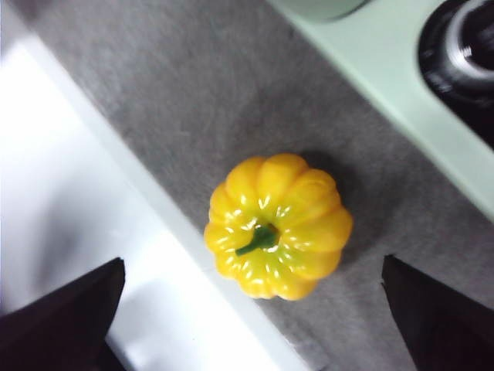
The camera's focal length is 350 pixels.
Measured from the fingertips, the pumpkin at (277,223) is 6 cm away.
